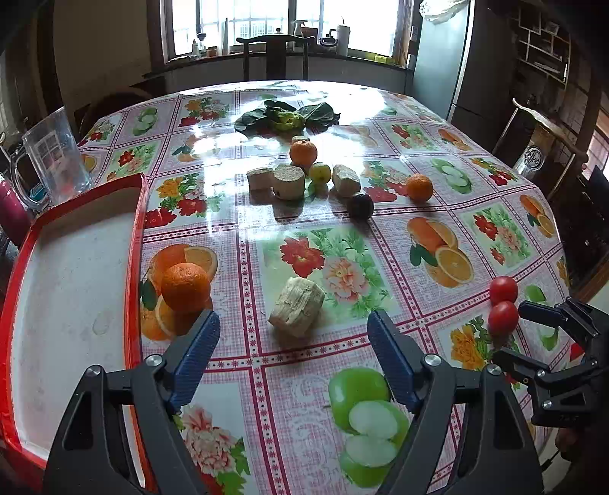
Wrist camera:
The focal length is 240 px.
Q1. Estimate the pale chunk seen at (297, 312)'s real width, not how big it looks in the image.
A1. 28 mm

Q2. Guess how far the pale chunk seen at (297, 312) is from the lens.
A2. 137 mm

